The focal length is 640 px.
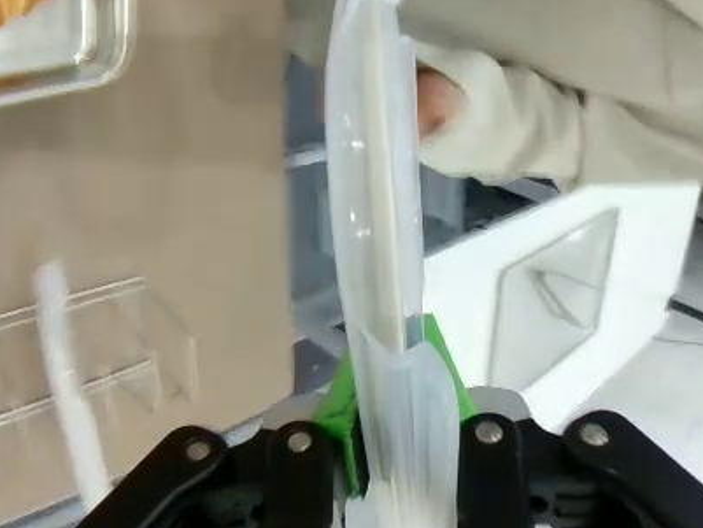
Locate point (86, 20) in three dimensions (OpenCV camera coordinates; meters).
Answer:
(-0.200, -0.175, 0.421)

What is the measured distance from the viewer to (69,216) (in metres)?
0.471

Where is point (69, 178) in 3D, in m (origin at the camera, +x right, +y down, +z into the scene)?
(-0.220, -0.063, 0.459)

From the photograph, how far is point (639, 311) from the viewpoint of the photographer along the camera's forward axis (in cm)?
144.0

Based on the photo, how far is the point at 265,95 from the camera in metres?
0.548

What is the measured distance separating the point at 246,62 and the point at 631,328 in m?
1.243

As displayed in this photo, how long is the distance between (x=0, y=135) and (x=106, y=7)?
4.80 inches

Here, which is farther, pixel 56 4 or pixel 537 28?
pixel 537 28

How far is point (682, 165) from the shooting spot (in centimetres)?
48.1

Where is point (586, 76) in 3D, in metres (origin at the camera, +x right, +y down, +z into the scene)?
(0.185, -0.148, 0.465)

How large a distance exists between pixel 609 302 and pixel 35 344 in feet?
3.697

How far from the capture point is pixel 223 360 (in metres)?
0.622

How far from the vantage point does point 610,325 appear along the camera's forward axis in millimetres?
1325

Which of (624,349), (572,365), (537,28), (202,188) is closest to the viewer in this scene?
(537,28)

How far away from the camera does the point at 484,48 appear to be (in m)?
0.502

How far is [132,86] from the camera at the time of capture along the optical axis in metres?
0.468

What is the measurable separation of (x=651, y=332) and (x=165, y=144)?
144.7 cm

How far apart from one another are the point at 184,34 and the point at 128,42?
0.164 feet

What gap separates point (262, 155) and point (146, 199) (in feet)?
0.381

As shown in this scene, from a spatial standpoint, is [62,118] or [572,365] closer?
[62,118]

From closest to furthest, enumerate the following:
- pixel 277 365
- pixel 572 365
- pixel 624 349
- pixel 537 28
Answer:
pixel 537 28, pixel 277 365, pixel 572 365, pixel 624 349

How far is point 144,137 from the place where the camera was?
19.30 inches

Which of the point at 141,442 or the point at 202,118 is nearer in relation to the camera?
the point at 202,118
